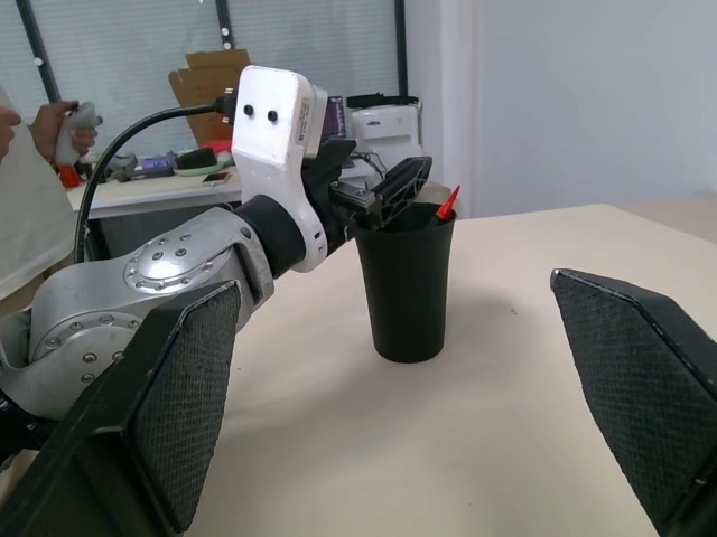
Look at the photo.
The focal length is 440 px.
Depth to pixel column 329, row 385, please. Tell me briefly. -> Roughly 13.3 in from the viewpoint.
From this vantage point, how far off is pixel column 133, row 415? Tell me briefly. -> Estimated at 2.2 in.
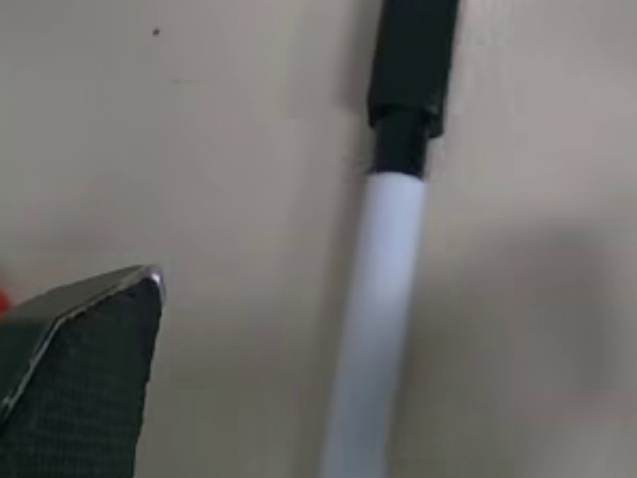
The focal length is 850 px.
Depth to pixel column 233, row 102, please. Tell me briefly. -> Roughly 5.7 in from the viewpoint.
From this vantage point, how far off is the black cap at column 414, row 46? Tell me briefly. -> Estimated at 5.1 in.
